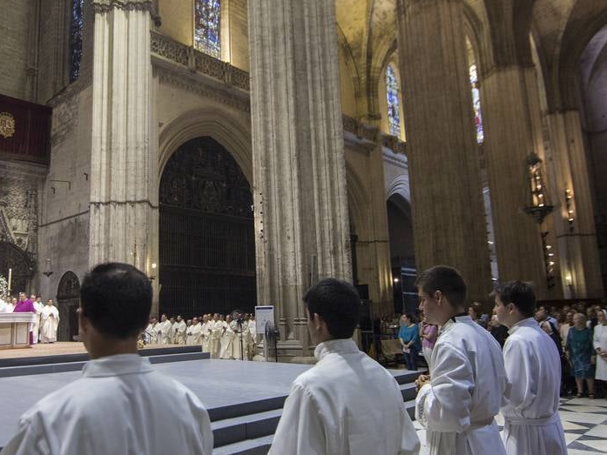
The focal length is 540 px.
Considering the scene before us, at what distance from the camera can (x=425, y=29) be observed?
15.1 metres

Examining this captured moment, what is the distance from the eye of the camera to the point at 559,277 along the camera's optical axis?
67.1ft

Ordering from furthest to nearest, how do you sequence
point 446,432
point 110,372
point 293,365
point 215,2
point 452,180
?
point 215,2, point 452,180, point 293,365, point 446,432, point 110,372

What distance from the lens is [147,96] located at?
14331mm

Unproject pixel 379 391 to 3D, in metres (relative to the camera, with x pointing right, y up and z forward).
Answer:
(0.24, -0.55, 1.83)

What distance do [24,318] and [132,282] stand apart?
10.1m

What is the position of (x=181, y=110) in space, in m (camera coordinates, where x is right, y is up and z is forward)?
(-3.82, 3.63, 16.14)

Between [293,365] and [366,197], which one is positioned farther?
[366,197]

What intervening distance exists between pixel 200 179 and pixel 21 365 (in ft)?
34.1

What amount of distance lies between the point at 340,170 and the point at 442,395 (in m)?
8.48

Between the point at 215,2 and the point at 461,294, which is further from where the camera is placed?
the point at 215,2

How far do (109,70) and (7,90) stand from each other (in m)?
5.01

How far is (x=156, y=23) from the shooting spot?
15.8 m

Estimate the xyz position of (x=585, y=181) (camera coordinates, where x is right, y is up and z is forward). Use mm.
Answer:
(10527, 1759, 22160)

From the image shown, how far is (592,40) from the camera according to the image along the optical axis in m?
24.3

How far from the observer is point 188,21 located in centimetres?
1784

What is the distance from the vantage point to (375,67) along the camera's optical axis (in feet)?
81.2

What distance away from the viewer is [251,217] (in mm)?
18624

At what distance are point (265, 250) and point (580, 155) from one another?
1725 centimetres

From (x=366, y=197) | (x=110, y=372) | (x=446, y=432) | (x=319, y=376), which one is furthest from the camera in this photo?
(x=366, y=197)

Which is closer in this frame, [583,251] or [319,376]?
[319,376]

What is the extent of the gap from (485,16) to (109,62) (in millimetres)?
12961

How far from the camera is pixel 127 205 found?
533 inches
